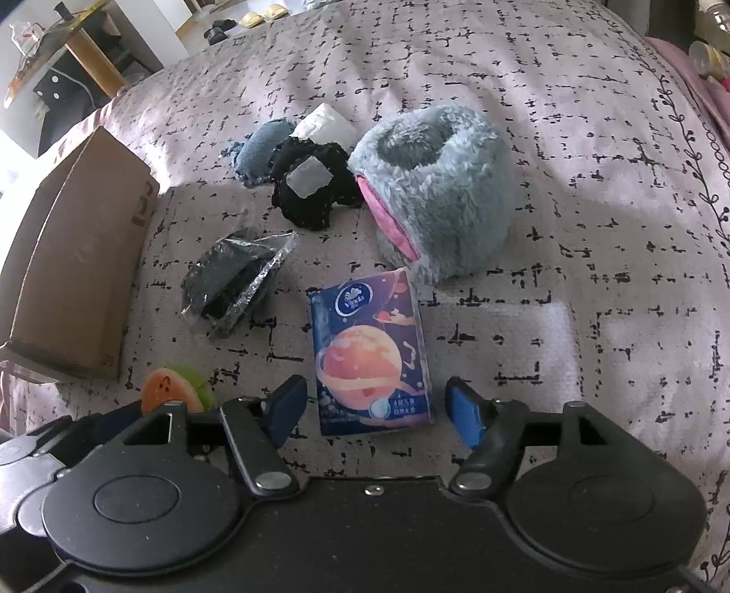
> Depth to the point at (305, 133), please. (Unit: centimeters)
Approx. 20.5 cm
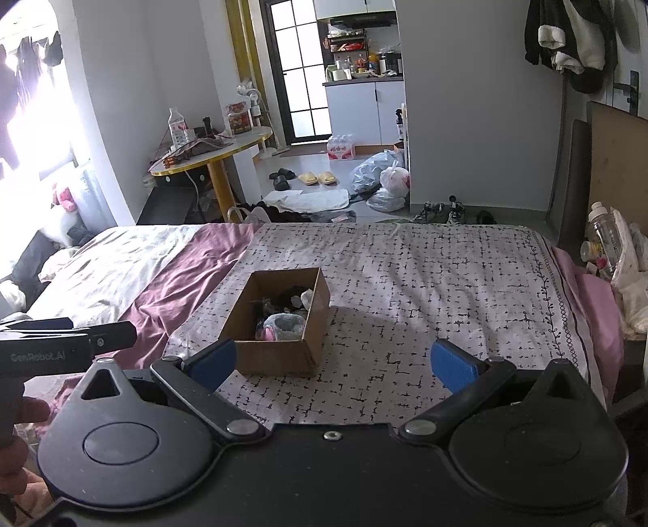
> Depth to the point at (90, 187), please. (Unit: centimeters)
Approx. 165.5 cm
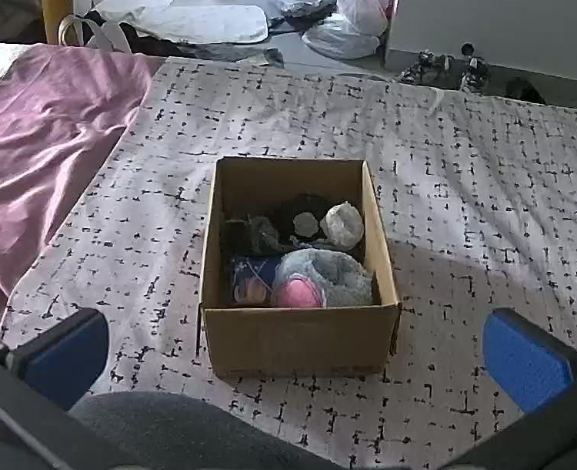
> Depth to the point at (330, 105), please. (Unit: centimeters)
Approx. 81.3 cm
